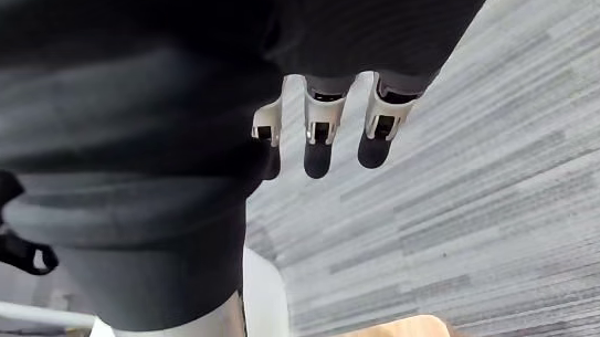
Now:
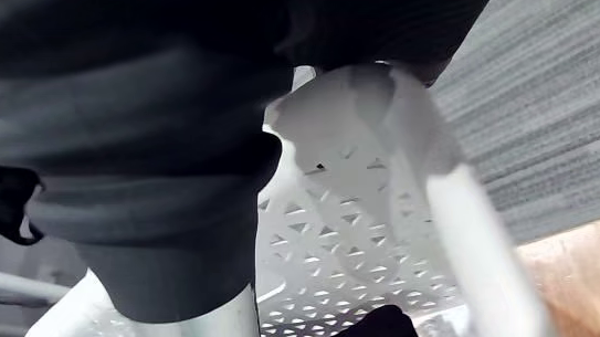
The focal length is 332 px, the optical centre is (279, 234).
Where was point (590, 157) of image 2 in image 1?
[520, 194]
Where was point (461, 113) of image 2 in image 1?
[417, 151]
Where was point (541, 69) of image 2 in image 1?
[481, 114]
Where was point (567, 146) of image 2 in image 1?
[501, 184]
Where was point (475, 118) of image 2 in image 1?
[429, 157]
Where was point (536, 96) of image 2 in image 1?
[477, 139]
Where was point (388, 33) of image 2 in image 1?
on the gripper
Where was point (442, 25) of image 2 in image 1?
on the gripper
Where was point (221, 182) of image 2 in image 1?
on the gripper
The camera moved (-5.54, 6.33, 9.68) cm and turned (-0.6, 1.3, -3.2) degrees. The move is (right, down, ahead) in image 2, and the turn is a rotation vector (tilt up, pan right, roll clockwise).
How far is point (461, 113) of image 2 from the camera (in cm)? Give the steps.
Match in image 1: (417, 151)
Lens distortion: small
With the camera's turn undone = (417, 151) rotated by (0.6, -1.3, 3.2) degrees = (413, 156)
Shift in x = 413 - 461 = -48 px
Pixels from centre = 413 - 279 = 134 px
Depth = (focal length · move right - pixels from centre · move ahead) / shift = (332 · (-5.54) - 134 · 9.68) / (-48) = (-1839.28 - 1297.12) / (-48) = -3136.4 / (-48) = 65.3 cm
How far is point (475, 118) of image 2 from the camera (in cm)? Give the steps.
Match in image 1: (429, 157)
Lens distortion: small
With the camera's turn undone = (429, 157) rotated by (0.6, -1.3, 3.2) degrees = (424, 162)
Shift in x = 424 - 475 = -51 px
Pixels from centre = 424 - 279 = 145 px
Depth = (focal length · move right - pixels from centre · move ahead) / shift = (332 · (-5.54) - 145 · 9.68) / (-51) = (-1839.28 - 1403.6) / (-51) = -3242.88 / (-51) = 63.6 cm
